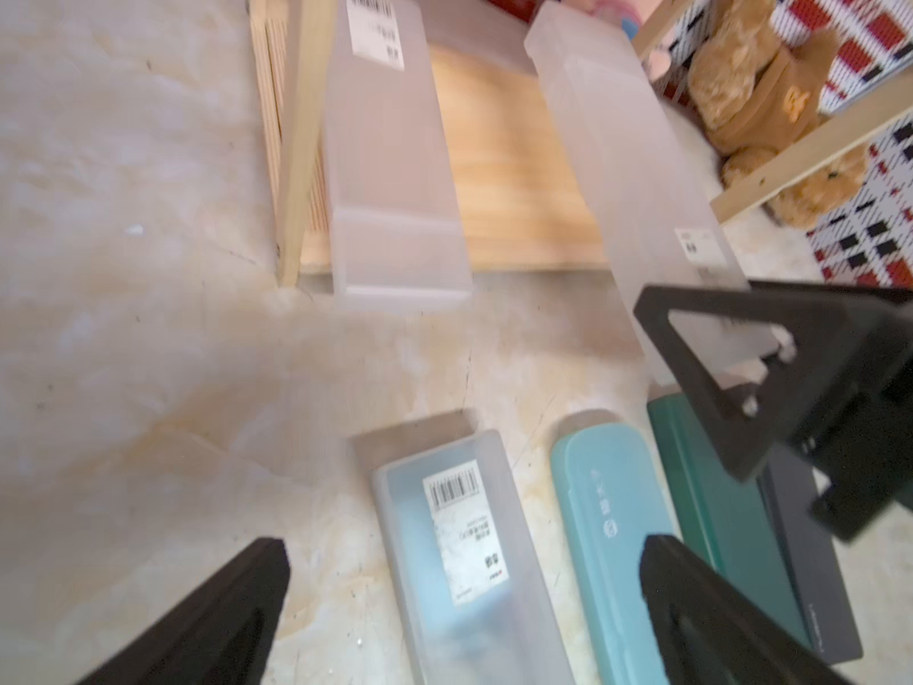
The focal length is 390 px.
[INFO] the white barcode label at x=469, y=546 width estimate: 3.1 cm
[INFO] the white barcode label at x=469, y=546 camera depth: 18.8 cm
